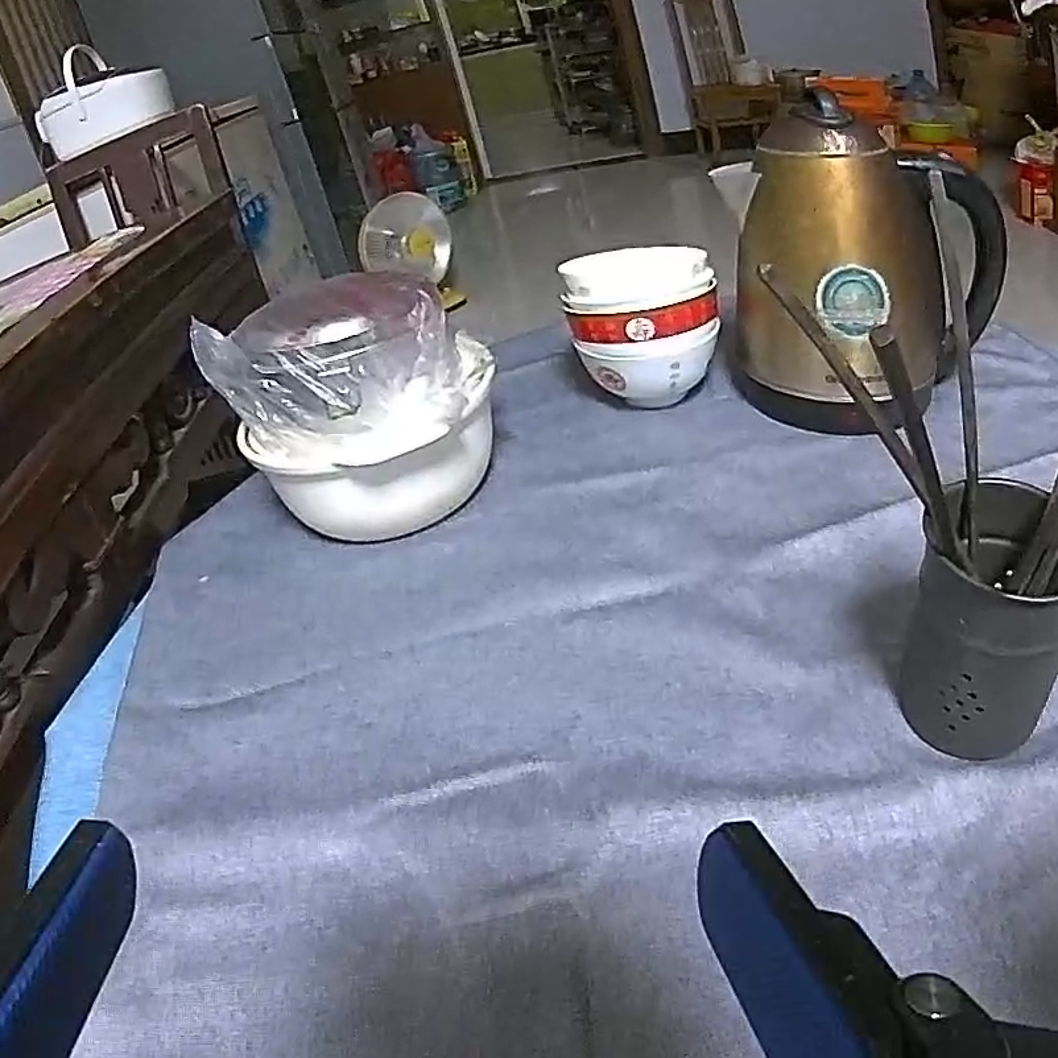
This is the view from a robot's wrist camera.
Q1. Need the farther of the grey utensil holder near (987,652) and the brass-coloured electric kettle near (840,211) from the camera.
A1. The brass-coloured electric kettle

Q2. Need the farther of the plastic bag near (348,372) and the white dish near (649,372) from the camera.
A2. The white dish

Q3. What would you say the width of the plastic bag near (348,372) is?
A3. 14.5 cm

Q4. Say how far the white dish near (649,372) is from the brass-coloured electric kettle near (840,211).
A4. 18.7 cm

